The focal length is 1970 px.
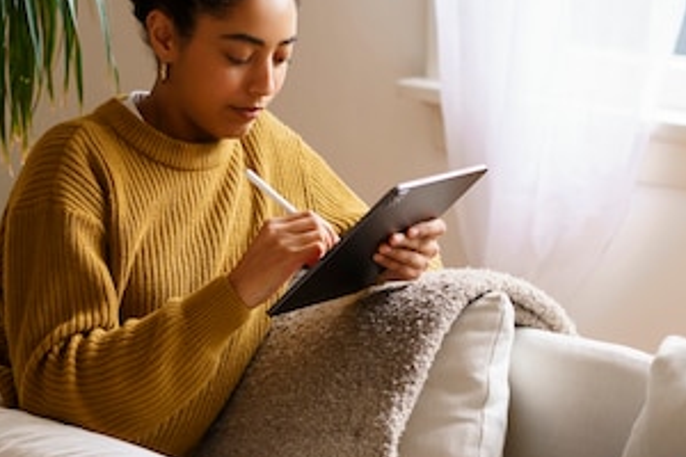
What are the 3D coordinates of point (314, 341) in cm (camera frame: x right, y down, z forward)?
(-3, 13, 235)

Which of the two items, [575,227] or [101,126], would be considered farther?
[575,227]

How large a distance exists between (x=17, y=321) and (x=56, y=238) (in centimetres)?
11

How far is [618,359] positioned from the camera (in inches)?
88.1

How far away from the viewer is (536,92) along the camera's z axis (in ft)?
10.2

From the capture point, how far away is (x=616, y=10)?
301 cm

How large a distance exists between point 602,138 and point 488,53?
0.26 m

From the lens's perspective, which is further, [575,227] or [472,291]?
[575,227]

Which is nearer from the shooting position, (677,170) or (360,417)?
(360,417)

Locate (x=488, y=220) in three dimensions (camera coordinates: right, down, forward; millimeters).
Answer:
(235, -13, 3193)

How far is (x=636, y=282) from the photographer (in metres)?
3.16

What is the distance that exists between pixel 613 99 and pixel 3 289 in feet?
3.61

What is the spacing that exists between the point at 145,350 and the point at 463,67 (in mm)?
1162

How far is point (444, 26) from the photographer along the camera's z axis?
3.26 metres

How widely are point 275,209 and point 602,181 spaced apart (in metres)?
0.74

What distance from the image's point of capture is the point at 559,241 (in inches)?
123

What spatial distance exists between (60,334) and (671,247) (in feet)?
3.99

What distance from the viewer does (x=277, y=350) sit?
7.82 feet

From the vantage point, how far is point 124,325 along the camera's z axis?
226cm

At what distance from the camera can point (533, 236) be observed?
123 inches

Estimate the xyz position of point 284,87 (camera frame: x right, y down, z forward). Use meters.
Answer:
(-0.11, -0.26, 3.70)
